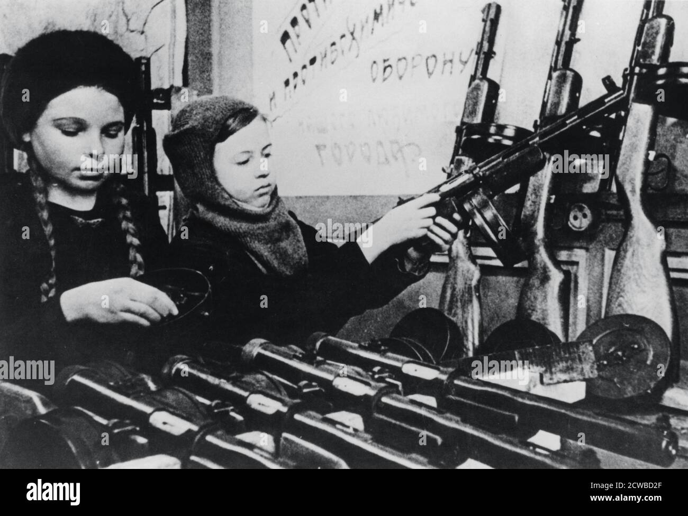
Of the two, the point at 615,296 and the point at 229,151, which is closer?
the point at 615,296

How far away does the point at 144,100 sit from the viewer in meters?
2.15

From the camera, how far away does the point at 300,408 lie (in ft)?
5.59

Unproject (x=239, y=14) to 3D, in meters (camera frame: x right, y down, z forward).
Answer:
(-0.37, -0.85, 2.19)

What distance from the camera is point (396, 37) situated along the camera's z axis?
2020mm

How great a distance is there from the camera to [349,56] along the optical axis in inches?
81.8

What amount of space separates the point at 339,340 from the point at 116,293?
29.0 inches

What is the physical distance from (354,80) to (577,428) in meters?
1.26

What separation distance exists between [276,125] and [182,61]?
1.41 feet

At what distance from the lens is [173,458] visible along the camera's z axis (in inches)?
63.7

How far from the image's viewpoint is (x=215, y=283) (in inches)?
82.0

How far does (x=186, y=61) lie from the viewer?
7.30ft

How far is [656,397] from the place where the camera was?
1.65 meters

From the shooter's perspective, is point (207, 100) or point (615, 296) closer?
point (615, 296)

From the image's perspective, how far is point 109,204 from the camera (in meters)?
2.08

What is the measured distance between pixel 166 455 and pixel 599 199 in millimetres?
1368

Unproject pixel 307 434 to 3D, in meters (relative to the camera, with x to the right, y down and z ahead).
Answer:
(-0.10, 0.47, 1.66)

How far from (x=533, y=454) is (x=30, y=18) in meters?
2.01

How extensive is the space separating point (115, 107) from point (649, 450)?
6.08 ft

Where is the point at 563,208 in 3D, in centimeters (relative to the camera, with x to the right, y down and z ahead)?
(63, -14, 180)

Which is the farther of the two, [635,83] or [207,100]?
[207,100]
